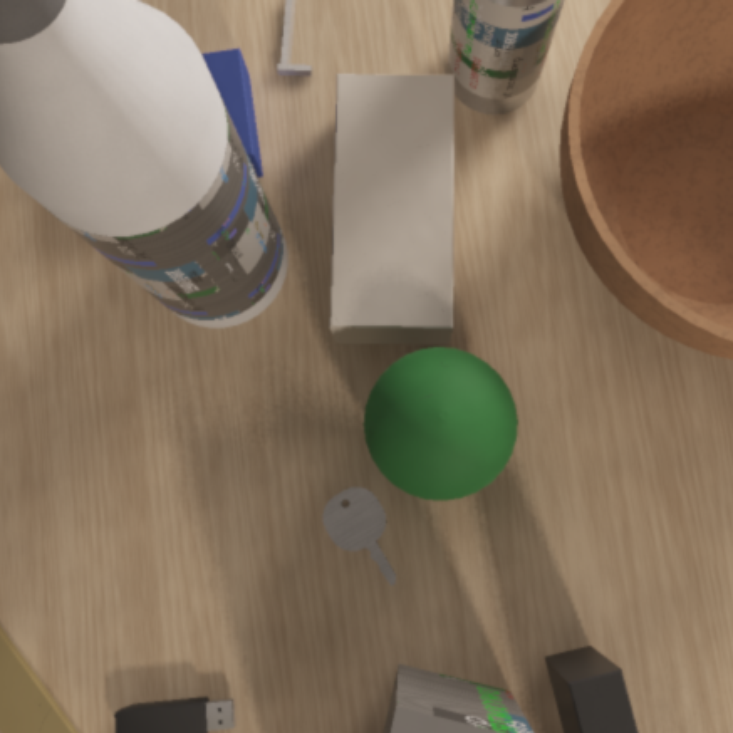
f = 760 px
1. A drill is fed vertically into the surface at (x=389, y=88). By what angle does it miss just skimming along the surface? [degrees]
~90 degrees
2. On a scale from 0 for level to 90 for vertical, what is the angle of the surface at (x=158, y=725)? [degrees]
~0 degrees
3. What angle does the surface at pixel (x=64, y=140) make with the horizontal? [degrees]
~63 degrees
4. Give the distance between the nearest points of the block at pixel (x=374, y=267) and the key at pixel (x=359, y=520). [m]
~0.069 m
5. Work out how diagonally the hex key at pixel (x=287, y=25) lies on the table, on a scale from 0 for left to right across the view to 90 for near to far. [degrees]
~86 degrees
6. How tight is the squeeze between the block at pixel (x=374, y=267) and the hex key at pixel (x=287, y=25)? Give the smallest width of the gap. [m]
~0.024 m
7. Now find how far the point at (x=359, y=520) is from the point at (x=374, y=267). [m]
~0.117 m
